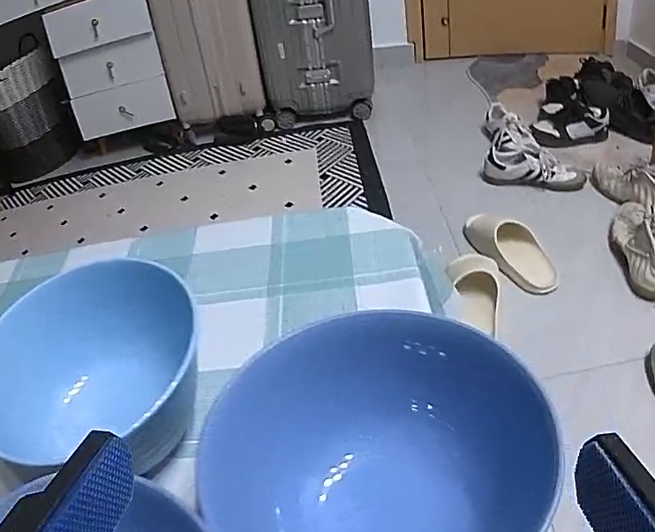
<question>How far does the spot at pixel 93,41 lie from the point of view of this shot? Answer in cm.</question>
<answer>147.8 centimetres</answer>
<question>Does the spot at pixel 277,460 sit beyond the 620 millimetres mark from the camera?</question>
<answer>No</answer>
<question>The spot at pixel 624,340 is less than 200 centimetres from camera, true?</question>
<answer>Yes</answer>
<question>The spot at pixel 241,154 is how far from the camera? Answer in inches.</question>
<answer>63.1 inches</answer>
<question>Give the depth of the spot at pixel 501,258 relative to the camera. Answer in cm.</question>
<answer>105.3 centimetres</answer>
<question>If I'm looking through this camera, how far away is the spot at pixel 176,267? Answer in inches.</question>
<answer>19.1 inches</answer>
